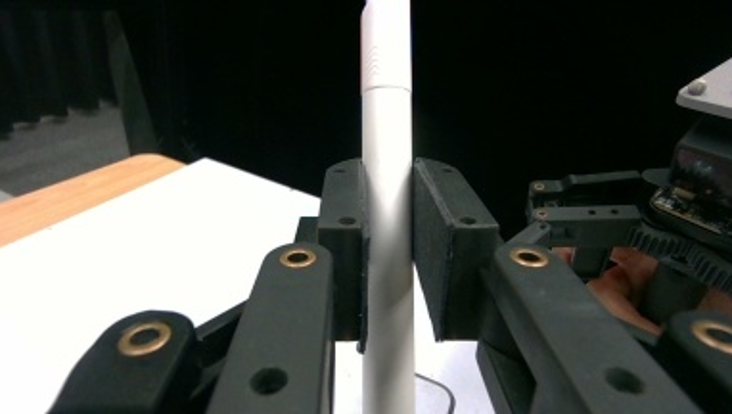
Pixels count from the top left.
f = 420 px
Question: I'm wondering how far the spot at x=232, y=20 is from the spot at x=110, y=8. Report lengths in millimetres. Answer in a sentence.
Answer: Measured in 3D, the distance from the spot at x=110, y=8 to the spot at x=232, y=20 is 435 millimetres.

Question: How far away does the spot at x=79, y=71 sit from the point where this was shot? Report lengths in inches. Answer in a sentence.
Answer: From the viewpoint of this photo, the spot at x=79, y=71 is 82.1 inches away.

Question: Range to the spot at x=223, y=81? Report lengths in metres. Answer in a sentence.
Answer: Relative to the camera, the spot at x=223, y=81 sits at a depth of 1.042 metres.

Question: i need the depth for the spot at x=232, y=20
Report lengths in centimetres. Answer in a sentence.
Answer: Relative to the camera, the spot at x=232, y=20 sits at a depth of 95.0 centimetres.

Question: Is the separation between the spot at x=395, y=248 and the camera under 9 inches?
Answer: Yes.

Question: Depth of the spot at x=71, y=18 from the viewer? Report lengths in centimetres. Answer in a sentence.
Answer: In camera coordinates, the spot at x=71, y=18 has a depth of 198.0 centimetres.

